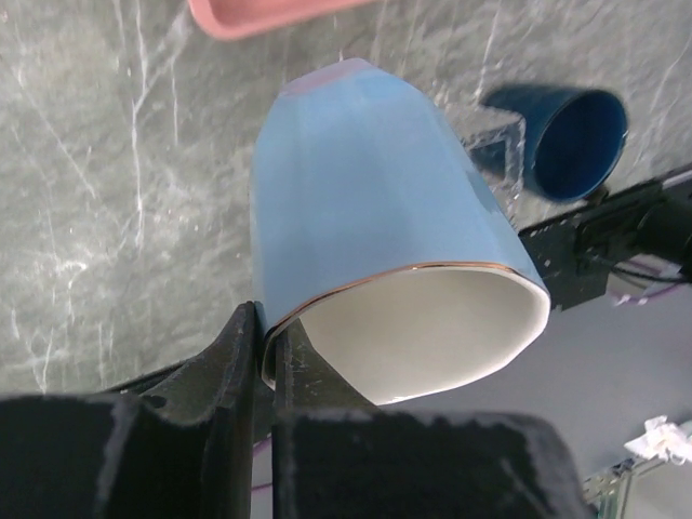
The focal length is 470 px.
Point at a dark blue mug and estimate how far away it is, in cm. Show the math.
Position in the image: (574, 116)
Edges: (543, 86), (596, 187)
Size in the image = sqrt((596 - 543)**2 + (187 - 86)**2) = 114 px
Physical size ~ 9.5 cm
Depth = focal length * physical size / size in the image = 470 * 9.5 / 114 = 39.2 cm
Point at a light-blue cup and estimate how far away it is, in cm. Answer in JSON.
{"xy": [389, 256], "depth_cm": 10.7}
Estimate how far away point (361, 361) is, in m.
0.17
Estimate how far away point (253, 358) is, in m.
0.10
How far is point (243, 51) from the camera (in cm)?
34.0
